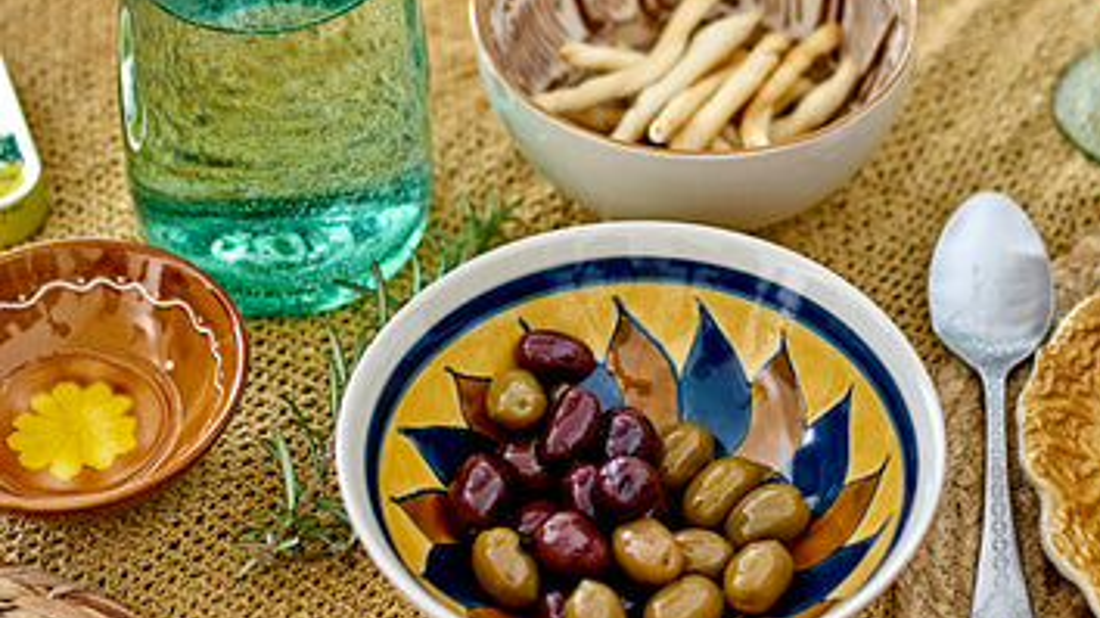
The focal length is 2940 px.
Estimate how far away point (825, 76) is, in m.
1.005
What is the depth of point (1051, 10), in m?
1.081
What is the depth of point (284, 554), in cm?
87.3
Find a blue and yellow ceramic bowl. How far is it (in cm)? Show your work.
Pixel: (663, 364)
Endpoints: (340, 420), (943, 433)
Span in the image = √((943 − 340)² + (433 − 420)²) = 603 px
Actual span ≈ 17.8 cm
Depth = focal length × actual span ÷ span in the image = 2940 × 17.8 ÷ 603 = 86.8 cm
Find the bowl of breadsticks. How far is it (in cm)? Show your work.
Pixel: (694, 41)
Endpoints: (473, 32), (915, 54)
Span in the image = √((915 − 473)² + (54 − 32)²) = 443 px
Actual span ≈ 15.0 cm
Depth = focal length × actual span ÷ span in the image = 2940 × 15.0 ÷ 443 = 99.5 cm
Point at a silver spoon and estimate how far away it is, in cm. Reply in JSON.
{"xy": [992, 346], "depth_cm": 91.8}
